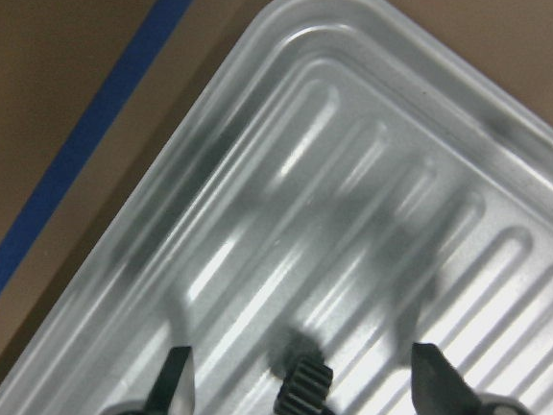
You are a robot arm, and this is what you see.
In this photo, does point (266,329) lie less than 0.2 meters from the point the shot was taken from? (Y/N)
Y
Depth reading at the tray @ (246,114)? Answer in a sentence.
Along the camera's viewing axis, the tray @ (246,114) is 0.146 meters out.
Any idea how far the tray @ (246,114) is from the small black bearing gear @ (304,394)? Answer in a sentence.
The estimated distance from the small black bearing gear @ (304,394) to the tray @ (246,114) is 0.093 meters.
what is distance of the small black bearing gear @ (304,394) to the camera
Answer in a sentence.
The scene depth at the small black bearing gear @ (304,394) is 0.146 meters.
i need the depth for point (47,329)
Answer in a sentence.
The depth of point (47,329) is 0.147 meters.
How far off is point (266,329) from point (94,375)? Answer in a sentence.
From point (94,375) to point (266,329) it is 0.065 meters.
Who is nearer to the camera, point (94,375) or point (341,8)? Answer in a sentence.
In this photo, of point (94,375) and point (341,8), the one closer to the camera is point (341,8).
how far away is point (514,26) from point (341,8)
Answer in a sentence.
The actual distance between point (341,8) and point (514,26) is close to 0.056 meters.
